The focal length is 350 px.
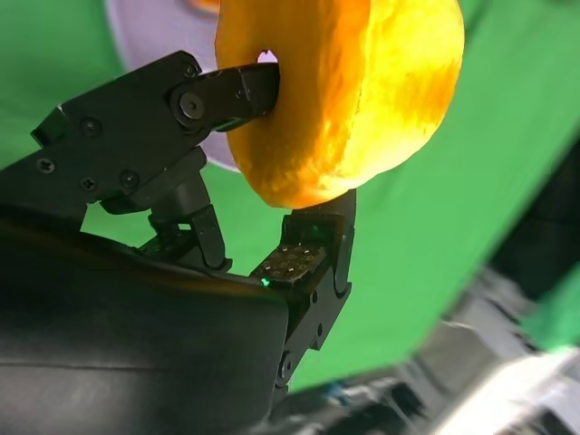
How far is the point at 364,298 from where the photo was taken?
412mm

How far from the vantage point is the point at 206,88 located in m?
0.08

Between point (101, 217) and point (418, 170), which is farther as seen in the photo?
point (418, 170)

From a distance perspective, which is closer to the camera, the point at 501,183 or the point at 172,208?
the point at 172,208

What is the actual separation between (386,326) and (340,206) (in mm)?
404

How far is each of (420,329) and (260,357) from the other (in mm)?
525

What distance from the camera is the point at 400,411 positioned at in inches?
38.25

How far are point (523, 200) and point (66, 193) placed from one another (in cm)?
51.6

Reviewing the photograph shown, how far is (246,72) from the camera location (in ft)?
0.28

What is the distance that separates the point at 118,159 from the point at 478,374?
963 mm

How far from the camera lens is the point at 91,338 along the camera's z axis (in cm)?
4.9

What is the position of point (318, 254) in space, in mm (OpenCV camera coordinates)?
(7, 12, 112)

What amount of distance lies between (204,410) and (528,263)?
2.475ft

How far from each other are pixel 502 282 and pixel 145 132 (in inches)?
30.59

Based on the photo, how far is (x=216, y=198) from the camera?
0.25 m

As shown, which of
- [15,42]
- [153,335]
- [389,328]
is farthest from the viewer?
[389,328]

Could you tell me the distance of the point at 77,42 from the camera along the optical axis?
0.17 meters

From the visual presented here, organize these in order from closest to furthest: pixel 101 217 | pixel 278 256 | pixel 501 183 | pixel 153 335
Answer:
pixel 153 335 → pixel 278 256 → pixel 101 217 → pixel 501 183

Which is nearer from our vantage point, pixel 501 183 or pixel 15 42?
pixel 15 42

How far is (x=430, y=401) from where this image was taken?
0.89 meters

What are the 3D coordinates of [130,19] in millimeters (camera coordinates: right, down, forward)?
(-78, -93, 163)

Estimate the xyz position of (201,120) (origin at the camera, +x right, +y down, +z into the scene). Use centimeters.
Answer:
(-2.1, -2.2, 7.9)

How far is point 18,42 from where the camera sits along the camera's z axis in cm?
15.8
